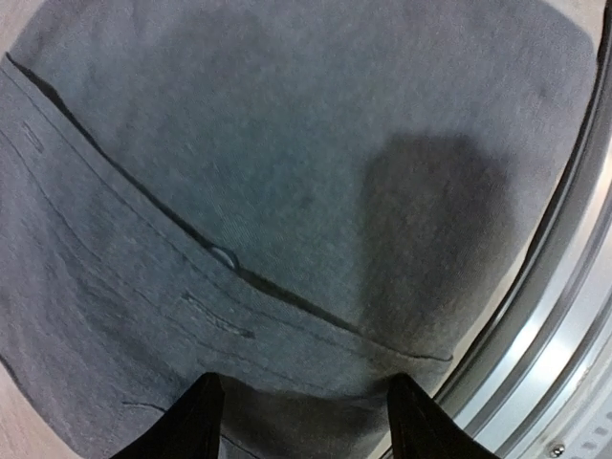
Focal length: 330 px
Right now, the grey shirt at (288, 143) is 74 millimeters from the gripper tips.
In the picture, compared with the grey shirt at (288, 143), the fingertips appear lower.
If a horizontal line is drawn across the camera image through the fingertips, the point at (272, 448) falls below it.
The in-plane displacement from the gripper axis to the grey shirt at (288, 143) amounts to 4 millimeters to the left and 71 millimeters up.
